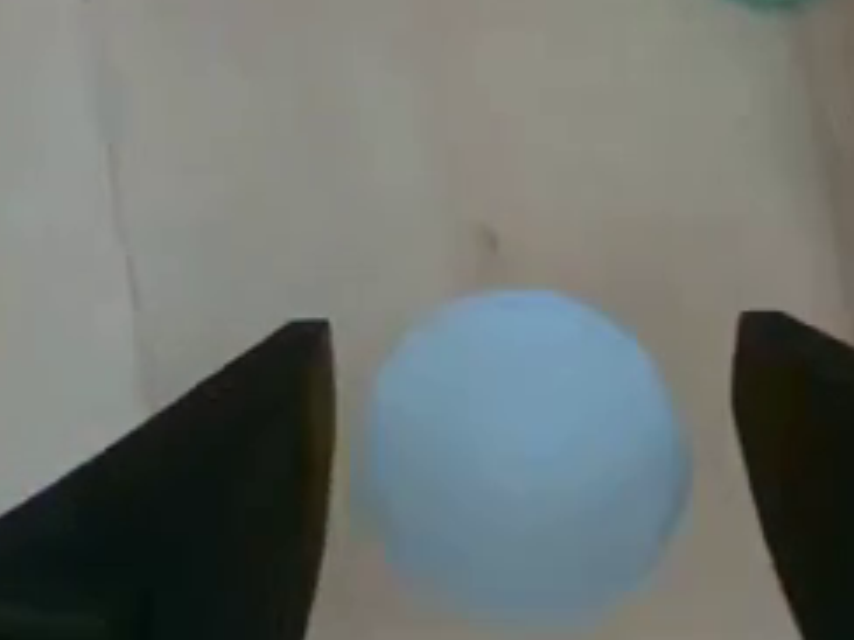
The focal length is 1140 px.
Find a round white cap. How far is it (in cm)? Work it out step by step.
Location: (516, 456)
Edge pixels: (521, 292), (521, 624)
Span in the image = 624 − 292 = 332 px
True span ≈ 2.6 cm
Distance = focal length × true span ÷ span in the image = 1140 × 2.6 ÷ 332 = 8.9 cm
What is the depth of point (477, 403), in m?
0.090
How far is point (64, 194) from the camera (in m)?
0.161
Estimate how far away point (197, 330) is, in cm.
15.6
